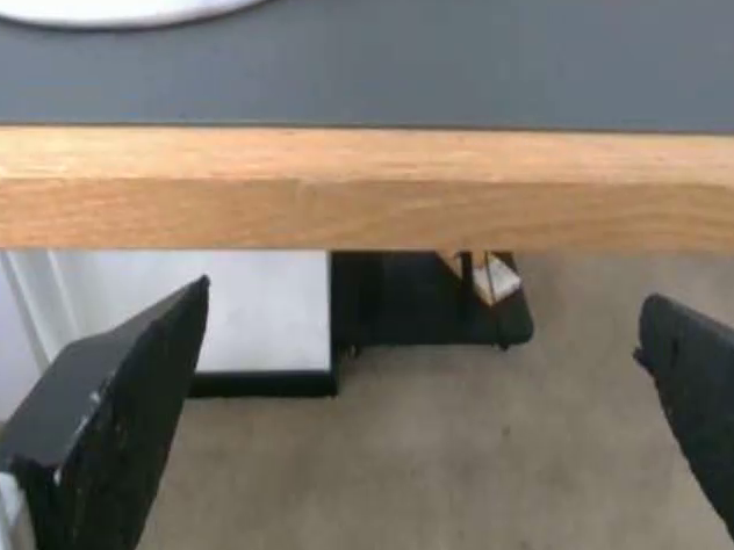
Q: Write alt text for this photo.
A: A table edge seen up close between two dark gripper fingers, with the floor below.
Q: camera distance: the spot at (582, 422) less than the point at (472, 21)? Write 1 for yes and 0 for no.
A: 0
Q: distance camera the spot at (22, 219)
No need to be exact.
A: Approx. 7 inches.
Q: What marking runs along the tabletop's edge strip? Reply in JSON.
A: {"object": "tabletop edge strip", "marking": "wood grain"}
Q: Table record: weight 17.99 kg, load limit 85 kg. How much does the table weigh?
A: 17.99 kg
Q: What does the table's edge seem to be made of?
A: Light-coloured wood
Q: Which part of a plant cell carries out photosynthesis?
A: The chloroplast
